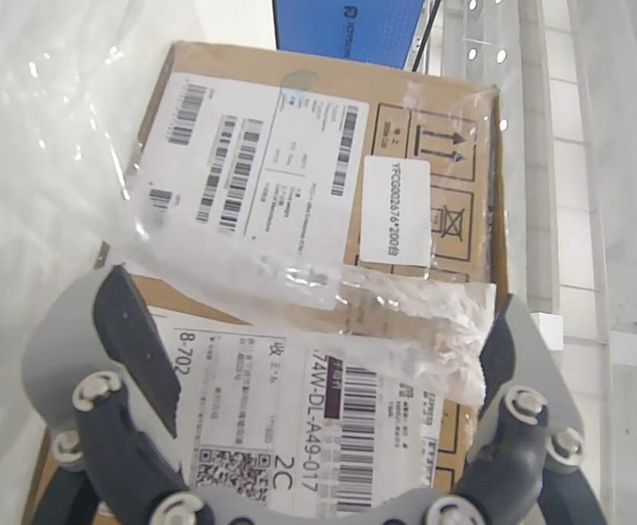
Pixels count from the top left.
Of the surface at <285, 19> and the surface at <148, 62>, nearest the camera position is the surface at <148, 62>.
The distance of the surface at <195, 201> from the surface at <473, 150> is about 5.0 in.
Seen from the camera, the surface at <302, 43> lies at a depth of 103.1 in.
